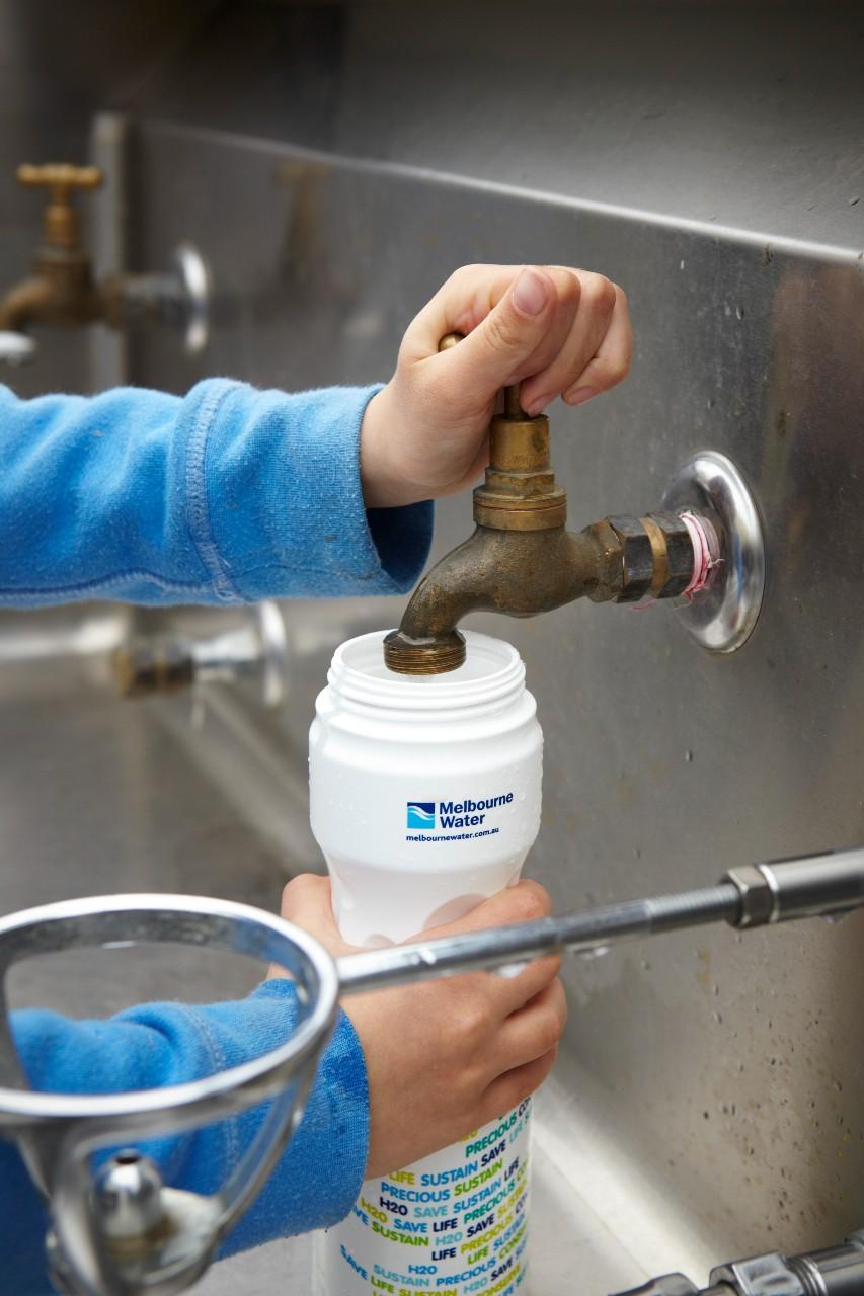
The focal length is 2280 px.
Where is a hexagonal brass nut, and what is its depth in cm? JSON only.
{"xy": [633, 558], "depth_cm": 74.8}
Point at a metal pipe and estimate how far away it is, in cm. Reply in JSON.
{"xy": [539, 938], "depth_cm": 58.5}
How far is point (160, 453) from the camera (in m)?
0.90
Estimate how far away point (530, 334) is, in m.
0.71
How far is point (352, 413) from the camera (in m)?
0.84
